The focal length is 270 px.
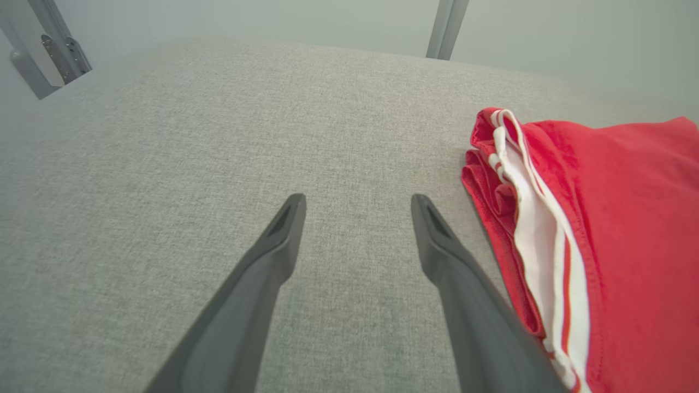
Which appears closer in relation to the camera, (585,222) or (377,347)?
(377,347)

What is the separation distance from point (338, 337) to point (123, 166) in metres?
0.188

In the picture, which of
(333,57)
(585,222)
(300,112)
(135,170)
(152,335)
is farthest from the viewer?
(333,57)

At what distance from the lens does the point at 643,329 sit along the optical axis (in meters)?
0.125

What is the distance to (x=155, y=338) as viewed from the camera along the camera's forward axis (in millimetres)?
122

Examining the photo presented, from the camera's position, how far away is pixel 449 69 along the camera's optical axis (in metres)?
0.354

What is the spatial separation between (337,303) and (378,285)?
2.4 centimetres

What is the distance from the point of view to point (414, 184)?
0.628ft

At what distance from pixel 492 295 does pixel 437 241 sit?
0.068ft

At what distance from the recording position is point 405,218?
172 millimetres

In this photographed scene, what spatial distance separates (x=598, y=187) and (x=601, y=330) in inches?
3.48

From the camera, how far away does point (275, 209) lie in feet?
0.554

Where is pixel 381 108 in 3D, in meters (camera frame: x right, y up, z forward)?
(0.030, 0.074, 0.257)

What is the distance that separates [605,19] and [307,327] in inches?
37.13

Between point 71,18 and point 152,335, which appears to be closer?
point 152,335

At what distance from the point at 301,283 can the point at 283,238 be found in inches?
2.88

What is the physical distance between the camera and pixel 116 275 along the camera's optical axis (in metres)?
0.136

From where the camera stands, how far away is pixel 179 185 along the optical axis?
0.176m

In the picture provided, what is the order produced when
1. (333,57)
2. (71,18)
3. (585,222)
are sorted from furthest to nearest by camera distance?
1. (71,18)
2. (333,57)
3. (585,222)

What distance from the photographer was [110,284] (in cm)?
13.3

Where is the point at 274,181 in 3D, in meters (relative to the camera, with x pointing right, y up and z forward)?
(-0.053, 0.002, 0.184)

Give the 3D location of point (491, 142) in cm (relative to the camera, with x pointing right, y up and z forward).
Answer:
(9.7, 2.9, 18.4)

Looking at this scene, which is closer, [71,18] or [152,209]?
[152,209]
